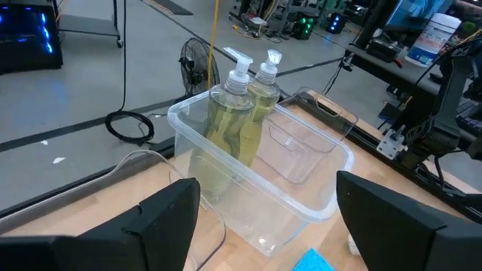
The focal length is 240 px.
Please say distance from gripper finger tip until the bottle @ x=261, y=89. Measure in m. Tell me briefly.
From the end effector fingertips to the bottle @ x=261, y=89 it is 0.266m.

